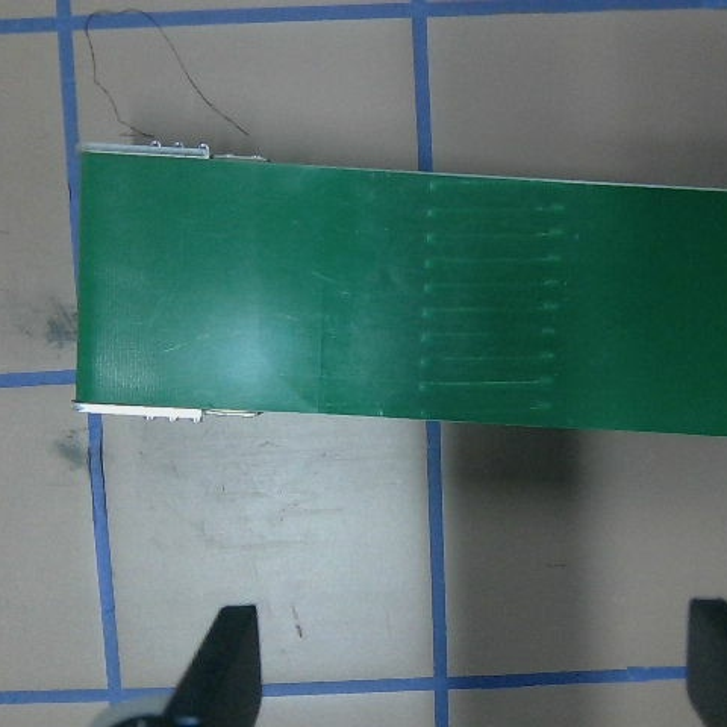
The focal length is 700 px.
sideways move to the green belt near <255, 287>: 108 millimetres to the left.
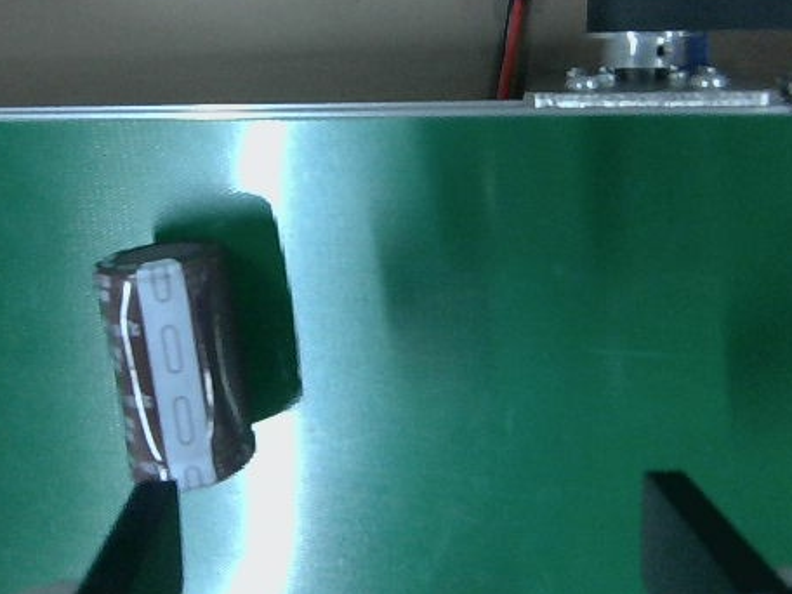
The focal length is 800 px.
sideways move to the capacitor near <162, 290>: 53 millimetres to the left.
